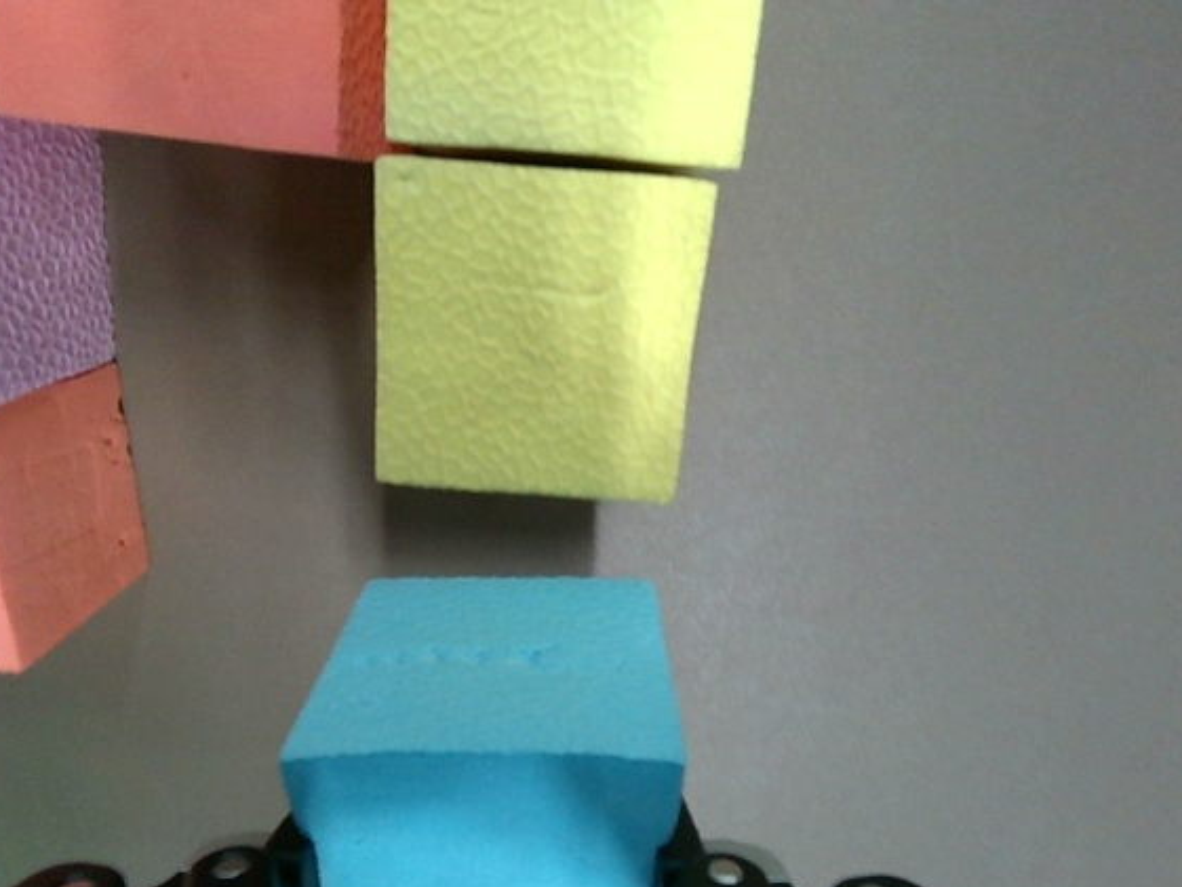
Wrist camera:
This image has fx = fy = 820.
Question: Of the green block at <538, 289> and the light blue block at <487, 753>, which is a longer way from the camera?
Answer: green block

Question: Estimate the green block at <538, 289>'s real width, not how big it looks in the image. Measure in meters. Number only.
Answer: 0.058

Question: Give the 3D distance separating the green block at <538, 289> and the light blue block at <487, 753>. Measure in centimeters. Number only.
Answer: 8.2

